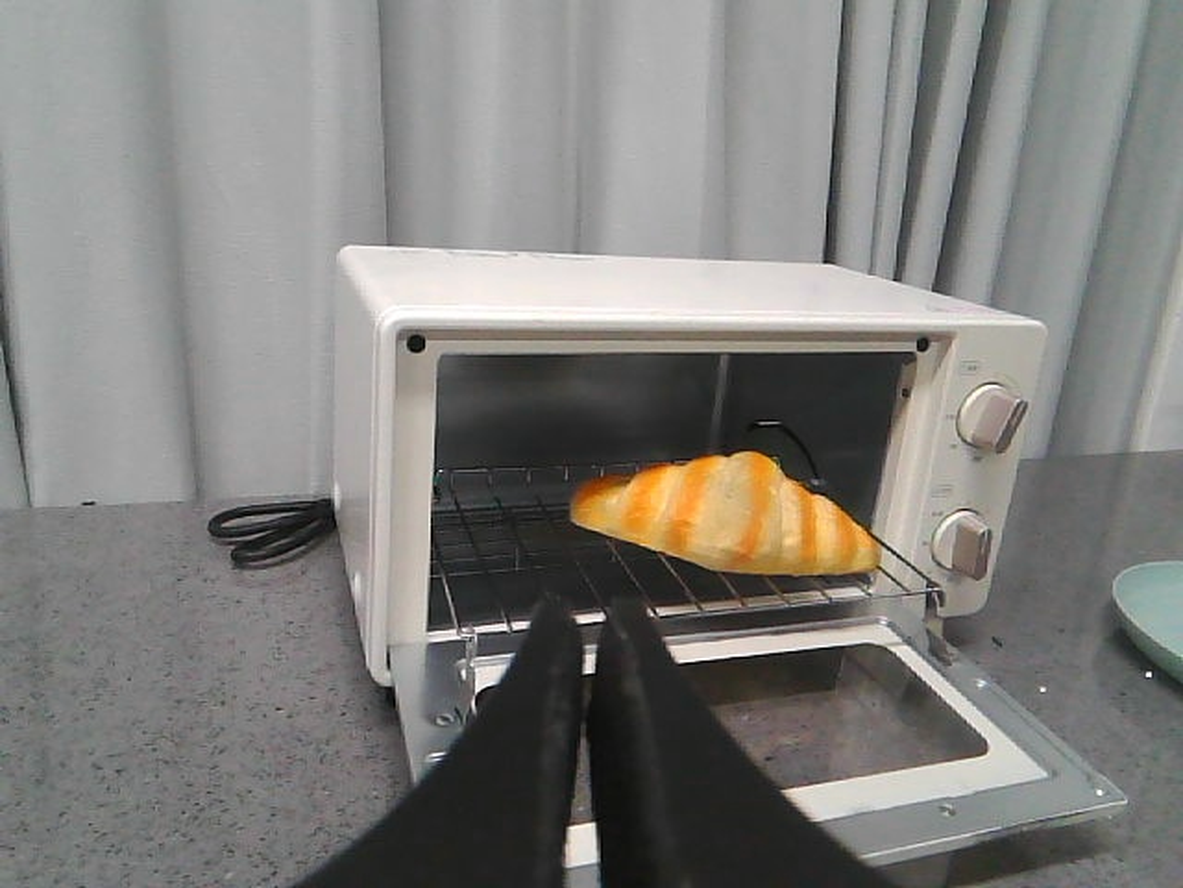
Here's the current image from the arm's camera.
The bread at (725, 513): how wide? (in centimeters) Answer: approx. 5.8 cm
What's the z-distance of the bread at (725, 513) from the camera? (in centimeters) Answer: approx. 44.0 cm
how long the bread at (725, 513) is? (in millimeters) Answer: approx. 140 mm
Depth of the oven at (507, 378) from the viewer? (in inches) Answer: approx. 23.5 in
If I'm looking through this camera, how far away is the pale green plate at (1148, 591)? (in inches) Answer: approx. 24.2 in
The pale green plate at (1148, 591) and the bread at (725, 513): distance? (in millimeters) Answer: approx. 360 mm
